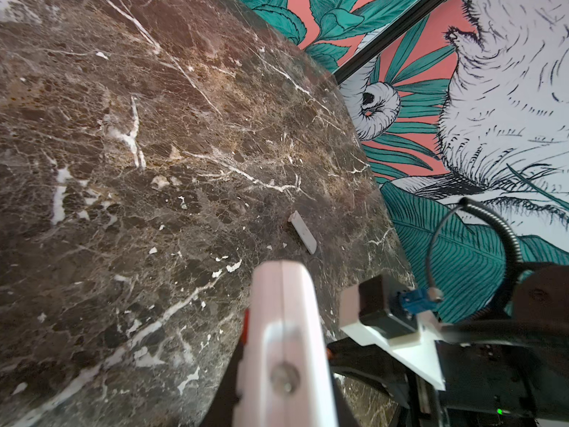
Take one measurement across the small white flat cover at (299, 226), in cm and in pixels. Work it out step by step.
Actual span ≈ 6.4 cm
Edge pixels: (291, 213), (315, 250)
Span in the image = √((315 − 291)² + (250 − 213)²) = 44 px
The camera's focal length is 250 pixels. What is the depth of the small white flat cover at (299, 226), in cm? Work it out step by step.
Distance from the camera = focal length × actual span ÷ span in the image = 250 × 6.4 ÷ 44 = 36.4 cm
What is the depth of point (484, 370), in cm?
18.0
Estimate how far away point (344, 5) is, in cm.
61.3
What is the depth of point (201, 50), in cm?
33.4
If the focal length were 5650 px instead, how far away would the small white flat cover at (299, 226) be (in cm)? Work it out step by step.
Distance from the camera = focal length × actual span ÷ span in the image = 5650 × 6.4 ÷ 44 = 821.8 cm
